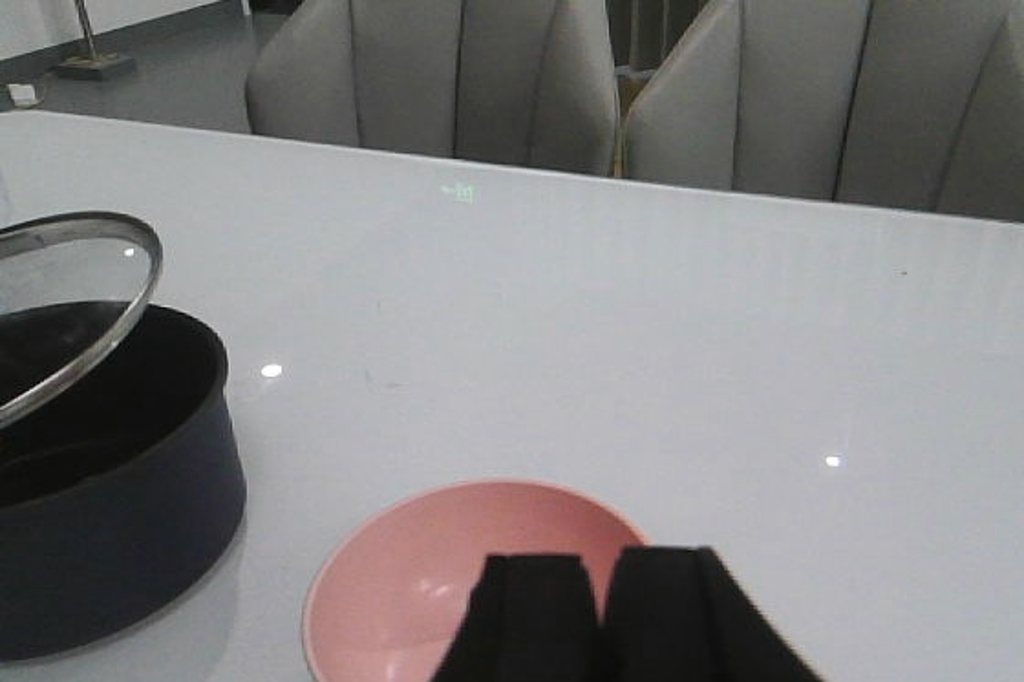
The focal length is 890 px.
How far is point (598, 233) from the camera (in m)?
0.754
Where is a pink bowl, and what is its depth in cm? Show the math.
Position in the image: (388, 596)
Opposite edges: (313, 672), (582, 496)
Apparent size = √((582 − 313)² + (672 − 496)²) = 321 px
True size ≈ 12.9 cm
Distance from the camera = focal length × true size ÷ apparent size = 890 × 12.9 ÷ 321 = 35.8 cm
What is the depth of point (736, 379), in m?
0.564
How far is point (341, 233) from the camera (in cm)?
75.3
